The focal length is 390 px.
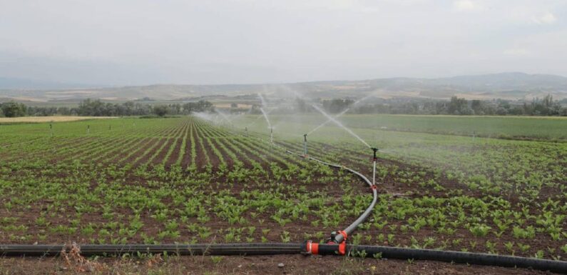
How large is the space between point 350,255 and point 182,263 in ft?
8.15

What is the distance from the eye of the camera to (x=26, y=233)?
23.7 ft

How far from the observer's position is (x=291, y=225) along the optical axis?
25.4 ft

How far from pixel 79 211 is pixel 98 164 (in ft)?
28.5

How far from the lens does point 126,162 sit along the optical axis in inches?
695

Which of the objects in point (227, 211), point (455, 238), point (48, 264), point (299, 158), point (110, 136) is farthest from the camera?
point (110, 136)

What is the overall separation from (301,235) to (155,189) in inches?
239

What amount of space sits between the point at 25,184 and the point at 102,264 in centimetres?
863

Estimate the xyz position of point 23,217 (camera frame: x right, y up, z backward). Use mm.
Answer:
(-5573, -1715, -8344)

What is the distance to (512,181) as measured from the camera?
12352 mm

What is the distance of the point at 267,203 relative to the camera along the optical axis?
9383 millimetres

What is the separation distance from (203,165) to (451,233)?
37.4ft

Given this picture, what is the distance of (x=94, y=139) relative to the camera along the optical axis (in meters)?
31.8

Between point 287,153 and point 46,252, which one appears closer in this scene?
point 46,252

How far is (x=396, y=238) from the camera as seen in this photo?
22.2 ft

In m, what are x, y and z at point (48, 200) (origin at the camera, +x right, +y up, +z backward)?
(-6.04, -1.61, -9.98)

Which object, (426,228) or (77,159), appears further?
(77,159)

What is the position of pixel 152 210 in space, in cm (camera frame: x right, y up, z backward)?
(-305, -169, -904)

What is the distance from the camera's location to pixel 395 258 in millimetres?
5660

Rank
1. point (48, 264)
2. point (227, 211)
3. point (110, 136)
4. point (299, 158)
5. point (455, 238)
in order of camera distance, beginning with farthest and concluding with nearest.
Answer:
point (110, 136), point (299, 158), point (227, 211), point (455, 238), point (48, 264)

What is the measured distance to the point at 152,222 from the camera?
7.98 metres

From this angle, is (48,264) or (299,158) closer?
(48,264)

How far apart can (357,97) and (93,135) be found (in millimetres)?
25902
